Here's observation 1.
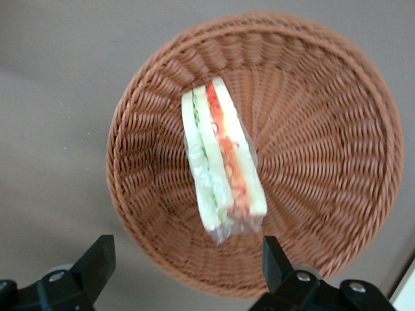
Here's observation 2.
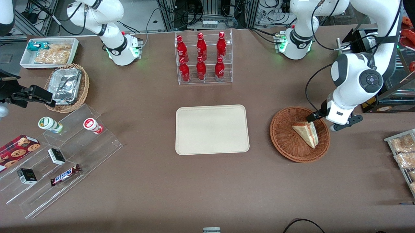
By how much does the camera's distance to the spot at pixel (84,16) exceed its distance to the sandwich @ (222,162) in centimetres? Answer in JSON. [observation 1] {"value_cm": 7.7}
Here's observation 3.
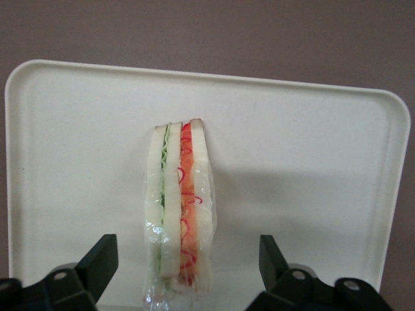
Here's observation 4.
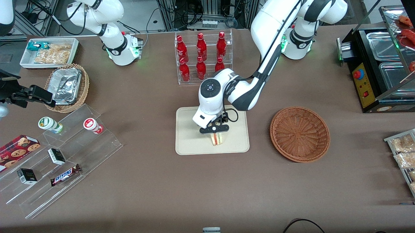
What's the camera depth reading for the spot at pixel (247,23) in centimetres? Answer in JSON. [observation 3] {"value_cm": 22.8}
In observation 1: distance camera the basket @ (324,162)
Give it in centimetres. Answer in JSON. {"value_cm": 28.6}
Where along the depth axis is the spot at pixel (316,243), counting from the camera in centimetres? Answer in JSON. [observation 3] {"value_cm": 25.5}
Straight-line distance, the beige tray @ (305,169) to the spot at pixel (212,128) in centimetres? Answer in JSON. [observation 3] {"value_cm": 9.9}
